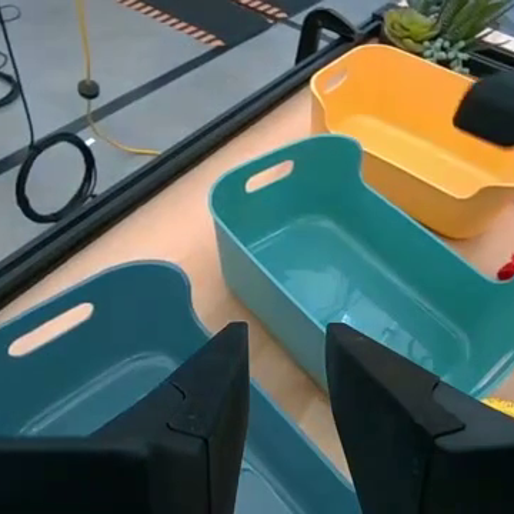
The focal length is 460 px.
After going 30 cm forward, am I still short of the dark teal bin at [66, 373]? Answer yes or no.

No

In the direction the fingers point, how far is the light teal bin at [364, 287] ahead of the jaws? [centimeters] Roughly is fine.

Around 24 cm to go.

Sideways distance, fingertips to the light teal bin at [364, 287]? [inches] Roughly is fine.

Roughly 3 in right.

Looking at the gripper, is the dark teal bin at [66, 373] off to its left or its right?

Left!

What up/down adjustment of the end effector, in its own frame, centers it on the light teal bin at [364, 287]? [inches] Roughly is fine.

It's 3 in down.

